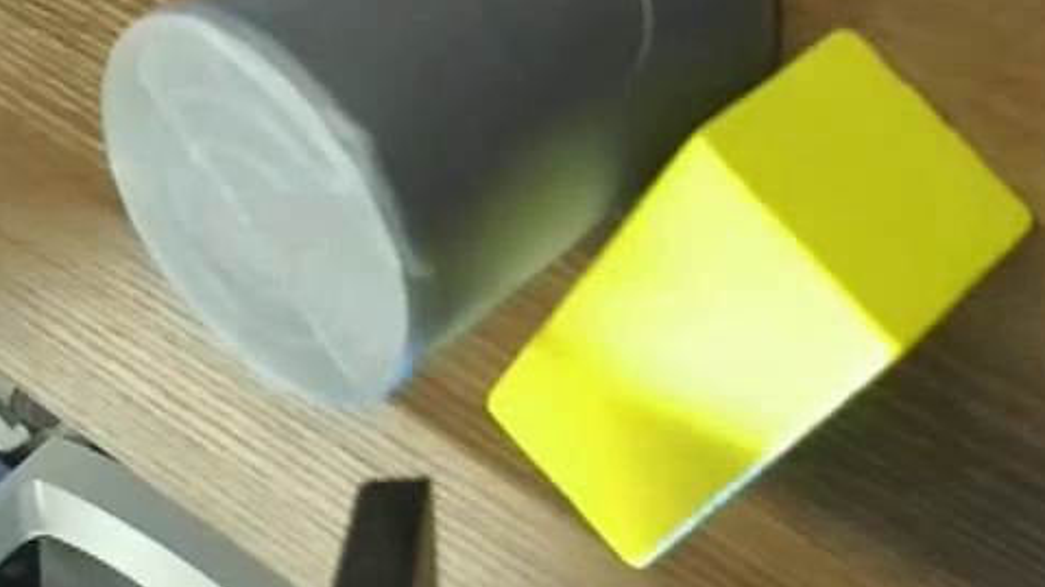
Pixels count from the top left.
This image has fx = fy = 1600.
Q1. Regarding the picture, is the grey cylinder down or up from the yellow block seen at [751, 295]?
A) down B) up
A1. B) up

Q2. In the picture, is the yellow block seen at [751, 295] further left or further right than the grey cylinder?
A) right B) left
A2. A) right

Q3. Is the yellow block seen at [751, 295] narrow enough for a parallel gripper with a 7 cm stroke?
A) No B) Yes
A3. B) Yes

